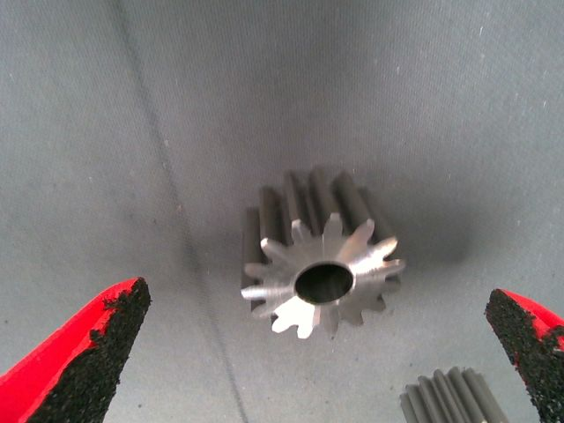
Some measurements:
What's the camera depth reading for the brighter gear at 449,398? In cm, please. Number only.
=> 14.8
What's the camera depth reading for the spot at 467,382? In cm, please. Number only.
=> 15.7
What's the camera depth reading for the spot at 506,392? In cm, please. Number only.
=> 17.5
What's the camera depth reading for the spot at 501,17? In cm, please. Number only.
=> 7.7
